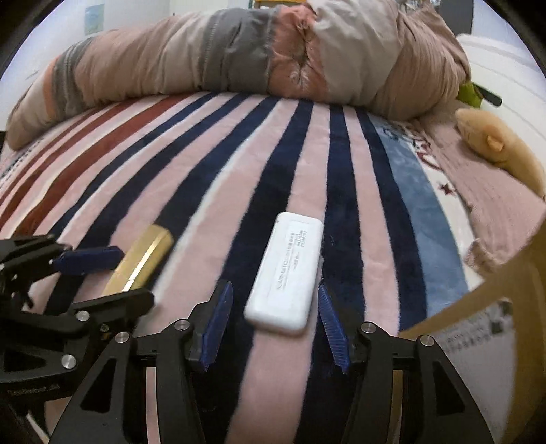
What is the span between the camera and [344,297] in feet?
0.43

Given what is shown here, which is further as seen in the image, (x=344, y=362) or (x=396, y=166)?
(x=396, y=166)

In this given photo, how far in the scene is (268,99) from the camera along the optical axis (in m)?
0.38

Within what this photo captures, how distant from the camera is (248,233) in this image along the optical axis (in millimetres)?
157

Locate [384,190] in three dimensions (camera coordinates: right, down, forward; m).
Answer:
(0.127, -0.049, 0.211)

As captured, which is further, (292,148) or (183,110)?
(183,110)

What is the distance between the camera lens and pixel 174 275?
12.9cm

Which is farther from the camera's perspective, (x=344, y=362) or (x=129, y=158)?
(x=129, y=158)

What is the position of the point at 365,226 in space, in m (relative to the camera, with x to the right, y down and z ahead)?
(0.083, -0.006, 0.173)

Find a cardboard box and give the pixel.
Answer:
[478,328]

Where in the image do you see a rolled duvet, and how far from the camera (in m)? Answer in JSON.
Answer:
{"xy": [256, 55], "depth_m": 0.307}

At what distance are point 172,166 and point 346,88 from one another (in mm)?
378

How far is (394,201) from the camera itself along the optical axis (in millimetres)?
200

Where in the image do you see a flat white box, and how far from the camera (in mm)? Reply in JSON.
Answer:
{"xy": [287, 270], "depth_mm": 125}

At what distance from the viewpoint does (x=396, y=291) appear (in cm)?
13.5

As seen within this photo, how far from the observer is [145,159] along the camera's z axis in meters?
0.21

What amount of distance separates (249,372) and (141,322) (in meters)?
0.07

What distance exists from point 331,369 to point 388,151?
1.038 feet

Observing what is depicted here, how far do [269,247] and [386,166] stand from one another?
0.721 ft

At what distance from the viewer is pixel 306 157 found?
23.4 cm
